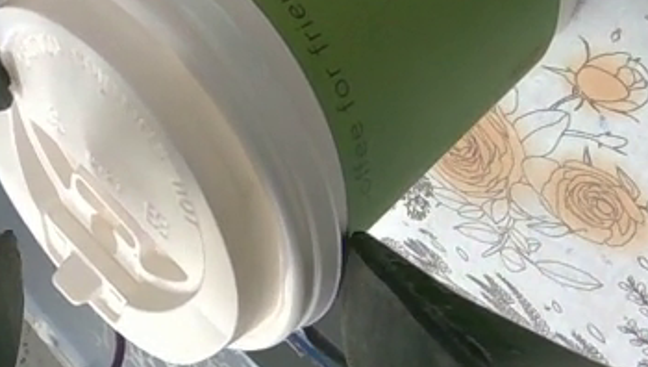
Operator: which one is more distant the spot at pixel (571,293) or the spot at pixel (313,88)
Robot: spot at pixel (571,293)
Operator: The spot at pixel (511,0) and the spot at pixel (36,69): which of them is farther from the lens?
Robot: spot at pixel (511,0)
Operator: Now find how far the spot at pixel (313,88) is from the spot at pixel (511,0). Answer in centimeters.
Robot: 6.4
Operator: Who's farther from the camera here, the spot at pixel (361,228) or the spot at pixel (300,182)?
Robot: spot at pixel (361,228)
Operator: How far is the spot at pixel (234,329) from me, looking through this camera? Answer in centimeters.
Robot: 13.7
